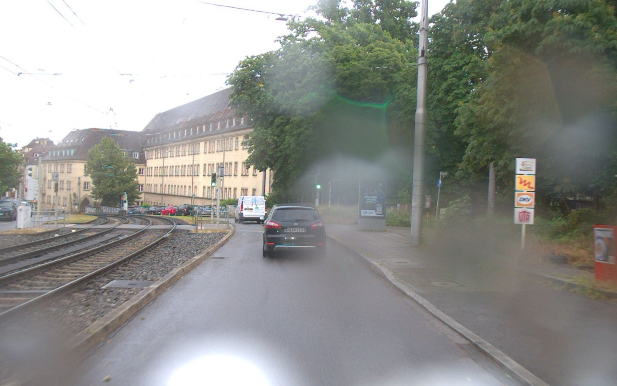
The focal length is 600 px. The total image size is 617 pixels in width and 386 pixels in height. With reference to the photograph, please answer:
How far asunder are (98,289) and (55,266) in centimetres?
414

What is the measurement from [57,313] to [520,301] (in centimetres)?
659

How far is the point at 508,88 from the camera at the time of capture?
1558cm

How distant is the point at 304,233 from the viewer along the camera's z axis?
15.8 metres

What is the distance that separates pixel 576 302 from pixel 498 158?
10.7 metres

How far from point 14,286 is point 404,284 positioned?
279 inches

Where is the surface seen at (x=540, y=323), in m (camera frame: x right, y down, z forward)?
(2.84, 1.52, 7.34)

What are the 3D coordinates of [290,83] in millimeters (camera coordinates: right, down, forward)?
(-1746, -10002, 57129)

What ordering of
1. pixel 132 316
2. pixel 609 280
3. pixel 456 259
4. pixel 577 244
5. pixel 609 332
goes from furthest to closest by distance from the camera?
pixel 456 259, pixel 577 244, pixel 609 280, pixel 132 316, pixel 609 332

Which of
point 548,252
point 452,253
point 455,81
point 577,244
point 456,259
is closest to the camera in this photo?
point 548,252

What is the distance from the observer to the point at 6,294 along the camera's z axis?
998cm

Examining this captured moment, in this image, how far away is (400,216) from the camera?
127 ft

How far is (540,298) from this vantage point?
30.7 feet

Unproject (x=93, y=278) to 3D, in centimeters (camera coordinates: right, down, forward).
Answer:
(-404, 153, 1110)

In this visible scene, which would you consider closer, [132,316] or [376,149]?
[132,316]

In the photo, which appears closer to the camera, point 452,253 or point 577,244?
point 577,244

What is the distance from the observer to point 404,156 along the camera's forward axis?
149 feet

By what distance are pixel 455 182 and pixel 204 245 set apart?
2817cm

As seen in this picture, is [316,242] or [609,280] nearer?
[609,280]

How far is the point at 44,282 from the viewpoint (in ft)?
36.6

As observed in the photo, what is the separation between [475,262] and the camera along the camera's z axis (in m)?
14.4

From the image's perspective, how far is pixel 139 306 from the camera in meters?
8.19

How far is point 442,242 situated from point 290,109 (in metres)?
37.3
